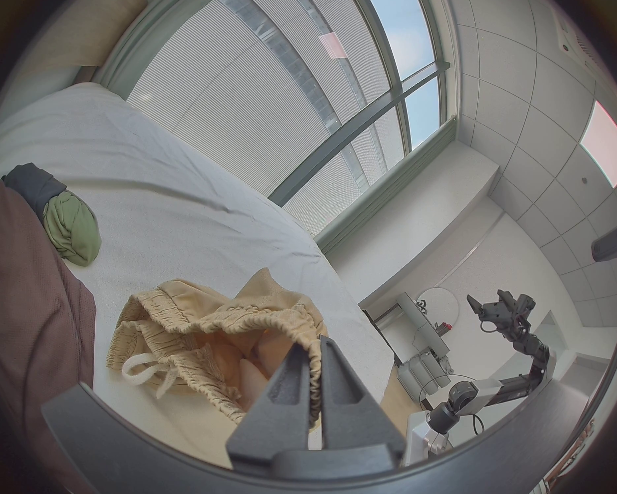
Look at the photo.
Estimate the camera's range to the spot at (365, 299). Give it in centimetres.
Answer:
200.3 centimetres
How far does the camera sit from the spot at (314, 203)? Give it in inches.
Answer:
69.6 inches
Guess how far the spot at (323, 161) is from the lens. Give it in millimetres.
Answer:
1364 millimetres
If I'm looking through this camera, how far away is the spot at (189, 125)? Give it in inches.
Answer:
31.2 inches
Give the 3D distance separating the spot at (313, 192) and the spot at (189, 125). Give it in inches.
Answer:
46.8 inches
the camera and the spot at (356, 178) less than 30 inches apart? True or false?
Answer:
False
